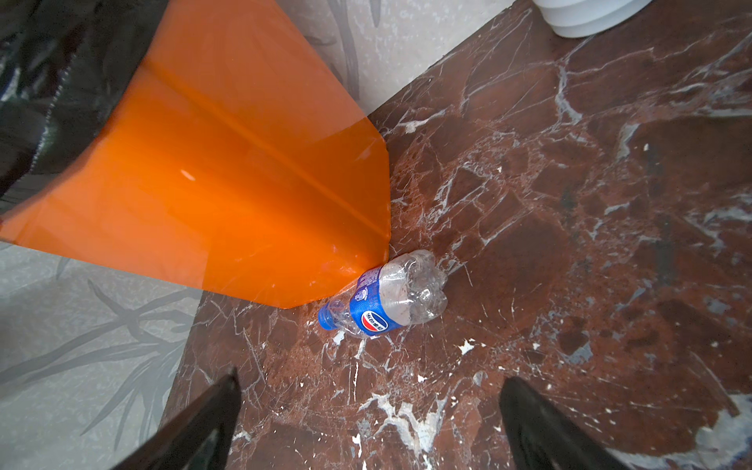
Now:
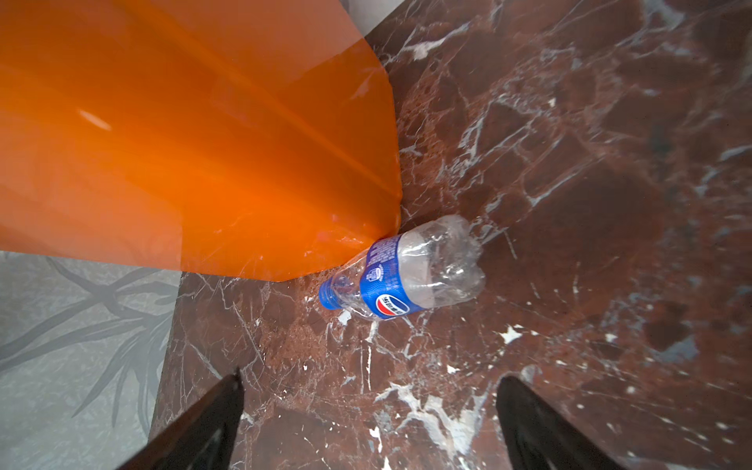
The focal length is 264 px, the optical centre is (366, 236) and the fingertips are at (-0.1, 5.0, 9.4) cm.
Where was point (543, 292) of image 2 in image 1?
[490, 312]
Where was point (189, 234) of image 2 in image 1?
[213, 260]
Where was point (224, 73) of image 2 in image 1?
[255, 142]
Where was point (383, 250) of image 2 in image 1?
[369, 276]
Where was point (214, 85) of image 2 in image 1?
[249, 150]
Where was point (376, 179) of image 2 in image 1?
[368, 222]
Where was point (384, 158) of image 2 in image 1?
[378, 206]
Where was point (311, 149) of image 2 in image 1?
[318, 197]
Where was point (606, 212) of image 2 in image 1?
[533, 250]
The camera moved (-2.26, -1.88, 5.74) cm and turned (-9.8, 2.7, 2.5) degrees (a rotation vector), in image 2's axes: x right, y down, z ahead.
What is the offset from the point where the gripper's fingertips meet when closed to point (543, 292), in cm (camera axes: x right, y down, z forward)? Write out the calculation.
In image 1: (490, 312)
Lens distortion: small
Without the rotation = (490, 312) rotated by (9.8, -2.7, -2.5) degrees = (474, 259)
Parallax in x = 474 − 543 = -69 px
Pixels from centre = 474 − 366 = 108 px
Depth = (focal length × move right − pixels from centre × move ahead) ÷ parallax = (264 × (-2.26) − 108 × 5.74) ÷ (-69) = (-596.64 − 619.92) ÷ (-69) = -1216.56 ÷ (-69) = 17.6 cm
Right of the camera ≈ 11.8 cm
Down from the camera ≈ 3.5 cm
From the fingertips = (right, down, depth) − fingertips = (11.8, 3.5, 17.6) − (-0.1, 5.0, 9.4) = (11.9, -1.5, 8.2) cm
Is that point where the fingertips would close? no
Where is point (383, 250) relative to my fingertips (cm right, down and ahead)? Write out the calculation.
In image 1: (369, 276)
Lens distortion: small
Without the rotation = (369, 276) rotated by (9.8, -2.7, -2.5) degrees = (357, 231)
Parallax in x = 357 − 383 = -26 px
Pixels from centre = 357 − 366 = -9 px
Depth = (focal length × move right − pixels from centre × move ahead) ÷ parallax = (264 × (-2.26) − (-9) × 5.74) ÷ (-26) = (-596.64 − (-51.66)) ÷ (-26) = -544.98 ÷ (-26) = 21.0 cm
Right of the camera = (x − centre x) × depth ÷ focal length = (383 − 366) × 21.0 ÷ 264 = 1.4 cm
Down from the camera = (y − centre y) × depth ÷ focal length = (250 − 236) × 21.0 ÷ 264 = 1.1 cm
From the fingertips = (right, down, depth) − fingertips = (1.4, 1.1, 21.0) − (-0.1, 5.0, 9.4) = (1.5, -3.9, 11.6) cm
Is that point where the fingertips would close? no
